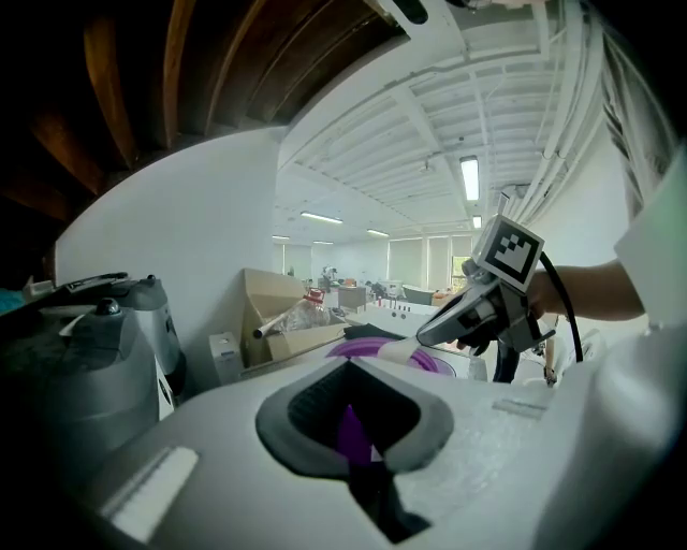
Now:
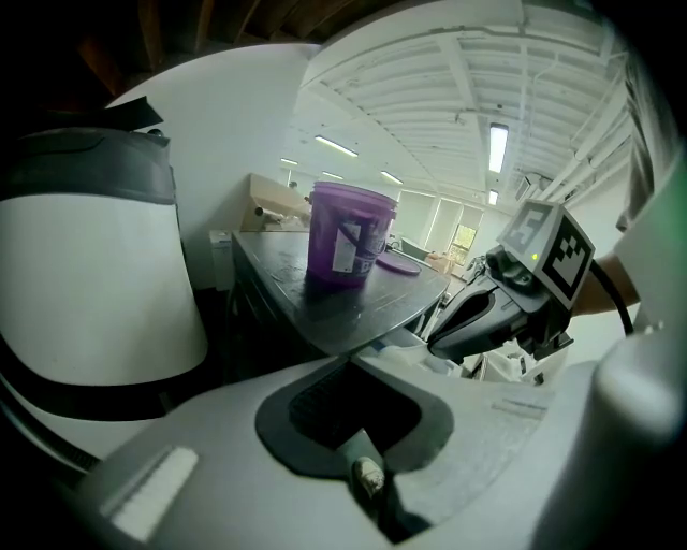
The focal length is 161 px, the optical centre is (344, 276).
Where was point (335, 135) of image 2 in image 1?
[318, 208]
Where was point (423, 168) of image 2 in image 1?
[404, 216]
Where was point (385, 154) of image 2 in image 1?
[367, 213]
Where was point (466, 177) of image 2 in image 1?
[446, 212]
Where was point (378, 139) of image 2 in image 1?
[357, 202]
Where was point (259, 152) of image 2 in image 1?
[248, 246]
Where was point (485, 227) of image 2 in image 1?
hidden
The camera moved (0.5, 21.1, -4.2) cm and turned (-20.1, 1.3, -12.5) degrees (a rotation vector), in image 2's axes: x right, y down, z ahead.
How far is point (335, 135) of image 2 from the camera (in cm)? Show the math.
Same point in image 1: (318, 208)
Lens distortion: too large to triangulate
Estimated depth ≈ 288.6 cm
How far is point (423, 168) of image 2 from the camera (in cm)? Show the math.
Same point in image 1: (404, 216)
Lens distortion: too large to triangulate
Estimated depth ≈ 337.6 cm
